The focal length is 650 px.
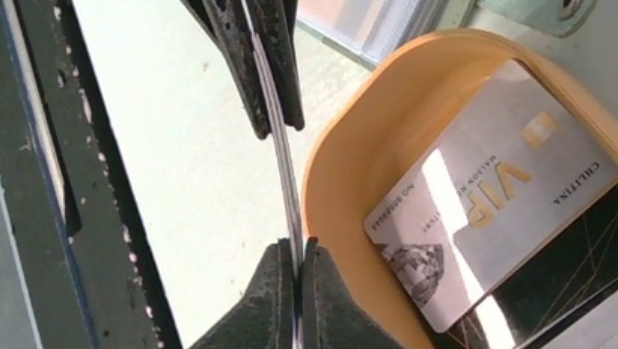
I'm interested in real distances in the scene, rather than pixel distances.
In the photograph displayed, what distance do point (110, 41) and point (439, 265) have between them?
259 millimetres

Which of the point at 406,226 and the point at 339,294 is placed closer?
the point at 339,294

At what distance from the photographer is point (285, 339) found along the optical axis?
0.303 ft

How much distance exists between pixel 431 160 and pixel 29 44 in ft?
1.11

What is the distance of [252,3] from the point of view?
5.91 inches

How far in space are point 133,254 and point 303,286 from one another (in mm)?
276

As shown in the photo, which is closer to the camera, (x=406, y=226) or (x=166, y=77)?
(x=406, y=226)

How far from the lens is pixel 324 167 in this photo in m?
0.24

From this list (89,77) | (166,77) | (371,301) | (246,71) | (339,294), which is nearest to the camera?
(339,294)

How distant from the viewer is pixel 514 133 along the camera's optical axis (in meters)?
0.22

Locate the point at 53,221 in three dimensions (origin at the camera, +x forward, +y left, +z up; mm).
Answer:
(421, 167, -31)

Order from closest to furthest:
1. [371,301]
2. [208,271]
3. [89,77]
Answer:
[371,301], [208,271], [89,77]

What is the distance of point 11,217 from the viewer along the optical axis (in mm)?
460

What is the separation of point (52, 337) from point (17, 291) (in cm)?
5.5

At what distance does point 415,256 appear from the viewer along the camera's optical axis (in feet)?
0.79

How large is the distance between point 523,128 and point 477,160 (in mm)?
20

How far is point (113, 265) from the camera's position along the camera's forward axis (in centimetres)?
38.5

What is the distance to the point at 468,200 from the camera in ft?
0.75

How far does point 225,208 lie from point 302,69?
3.19 inches

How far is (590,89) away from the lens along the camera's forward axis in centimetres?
21.6

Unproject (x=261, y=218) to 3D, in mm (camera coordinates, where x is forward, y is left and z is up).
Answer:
(310, 23, -21)

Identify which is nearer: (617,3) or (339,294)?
(339,294)

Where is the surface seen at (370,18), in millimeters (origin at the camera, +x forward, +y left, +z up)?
(256, -24, 61)
